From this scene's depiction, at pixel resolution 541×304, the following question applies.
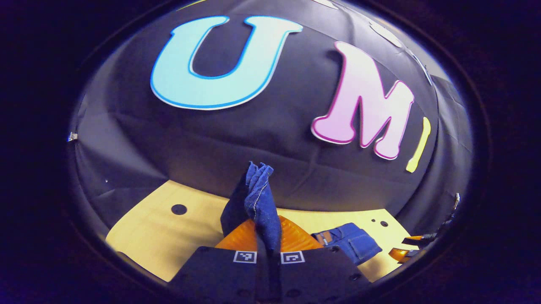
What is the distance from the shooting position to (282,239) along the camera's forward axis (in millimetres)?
86

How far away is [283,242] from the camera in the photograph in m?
0.080

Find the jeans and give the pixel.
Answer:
(257, 203)

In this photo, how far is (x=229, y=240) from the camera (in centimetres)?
8.1
